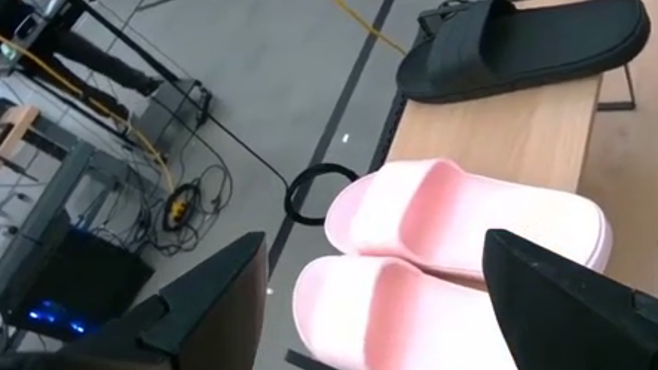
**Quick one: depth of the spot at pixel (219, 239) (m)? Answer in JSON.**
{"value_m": 2.28}

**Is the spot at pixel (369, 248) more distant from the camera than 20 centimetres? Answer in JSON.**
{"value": true}

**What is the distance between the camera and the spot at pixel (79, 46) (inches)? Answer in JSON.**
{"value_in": 98}

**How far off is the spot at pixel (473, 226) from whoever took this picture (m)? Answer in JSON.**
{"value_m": 0.40}

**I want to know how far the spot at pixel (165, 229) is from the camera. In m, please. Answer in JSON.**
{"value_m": 2.56}

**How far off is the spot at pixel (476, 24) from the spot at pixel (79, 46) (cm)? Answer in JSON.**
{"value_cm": 255}

